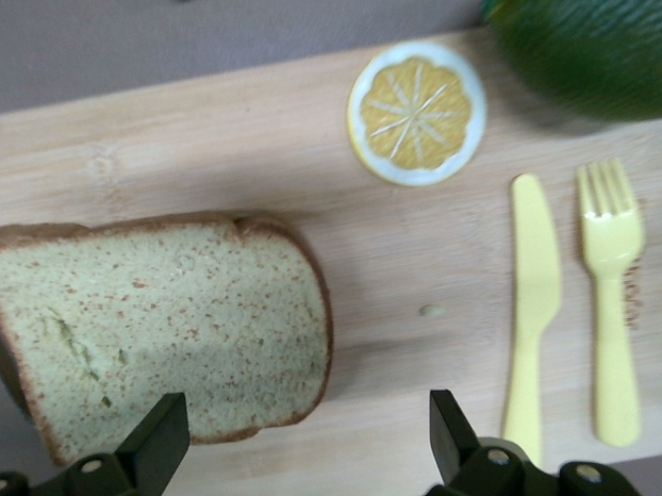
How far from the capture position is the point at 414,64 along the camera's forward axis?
0.166 m

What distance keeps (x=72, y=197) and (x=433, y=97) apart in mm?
161

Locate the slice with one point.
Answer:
(154, 343)

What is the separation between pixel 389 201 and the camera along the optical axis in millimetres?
185

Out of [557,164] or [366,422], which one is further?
[366,422]

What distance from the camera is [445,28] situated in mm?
175

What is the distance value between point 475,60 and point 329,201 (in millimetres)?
85

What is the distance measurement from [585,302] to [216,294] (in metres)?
0.178

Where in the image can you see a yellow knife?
[535,311]

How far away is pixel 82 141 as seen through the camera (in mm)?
174

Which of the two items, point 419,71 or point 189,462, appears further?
point 189,462

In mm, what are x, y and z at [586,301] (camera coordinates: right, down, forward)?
(127, 27, 202)

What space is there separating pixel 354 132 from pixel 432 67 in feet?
0.133

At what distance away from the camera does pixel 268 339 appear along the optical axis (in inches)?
7.25

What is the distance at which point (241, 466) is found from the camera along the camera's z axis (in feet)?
0.735

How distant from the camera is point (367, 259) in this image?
0.193m

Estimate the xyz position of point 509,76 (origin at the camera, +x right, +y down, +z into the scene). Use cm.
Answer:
(7.5, -7.2, 17.1)

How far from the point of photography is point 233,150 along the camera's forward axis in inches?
6.96
